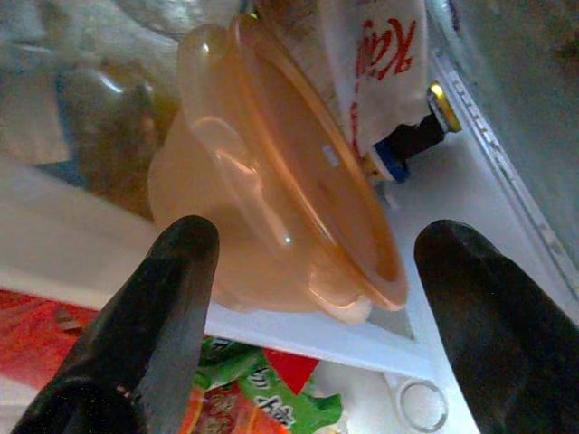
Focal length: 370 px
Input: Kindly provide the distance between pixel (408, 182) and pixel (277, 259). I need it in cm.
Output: Best guess: 37.5cm.
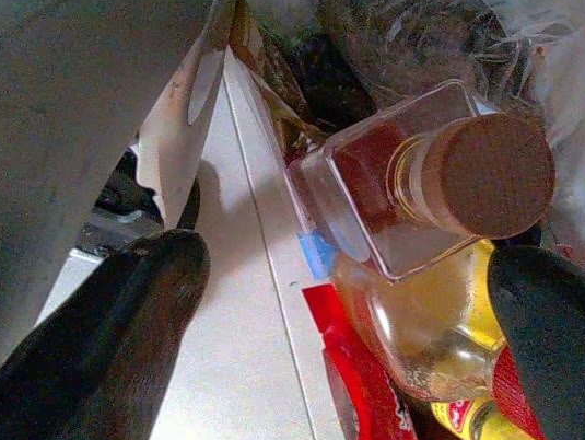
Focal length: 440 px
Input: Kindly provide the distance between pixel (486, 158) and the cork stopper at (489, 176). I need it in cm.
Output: Best guess: 0.4cm.
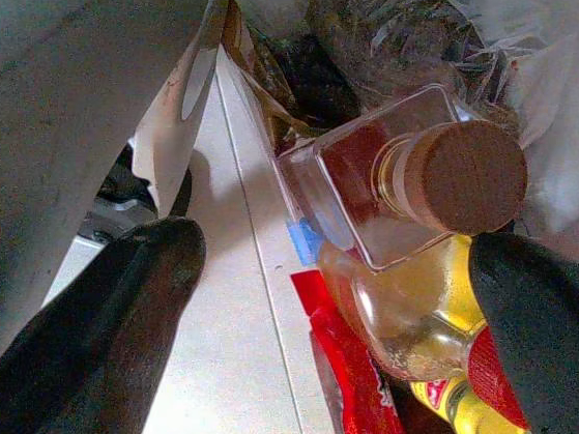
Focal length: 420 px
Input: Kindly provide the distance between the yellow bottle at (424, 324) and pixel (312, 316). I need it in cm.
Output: Best guess: 11.9cm.
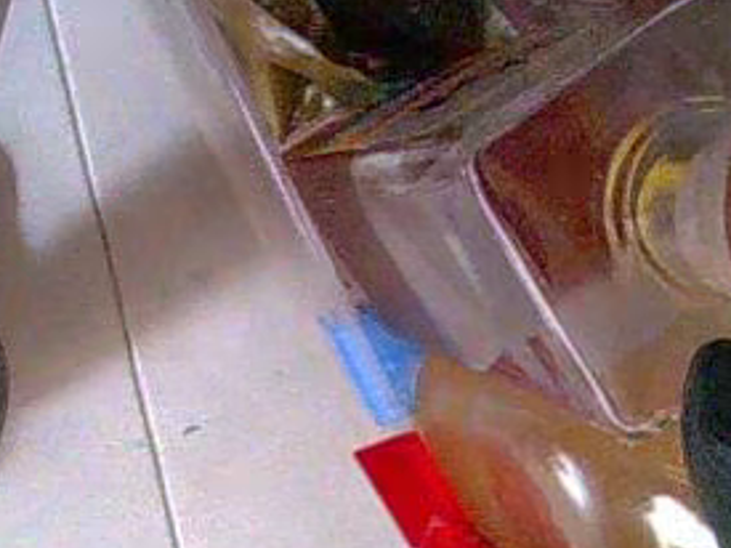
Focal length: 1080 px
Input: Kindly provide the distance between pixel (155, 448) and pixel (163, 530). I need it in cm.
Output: Best guess: 4.6cm.
